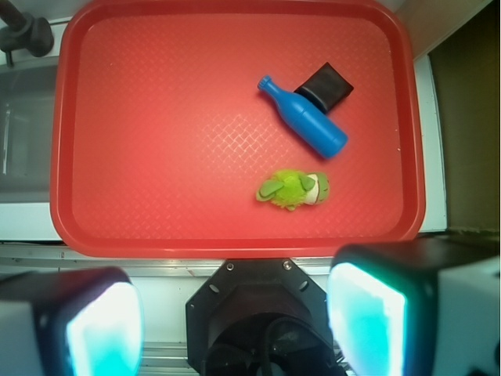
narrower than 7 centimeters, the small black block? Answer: yes
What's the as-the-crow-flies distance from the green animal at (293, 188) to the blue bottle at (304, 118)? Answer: ~7.4 centimeters
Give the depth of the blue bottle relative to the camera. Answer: ~26.2 centimeters
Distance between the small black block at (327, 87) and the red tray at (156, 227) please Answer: ~23.6 centimeters
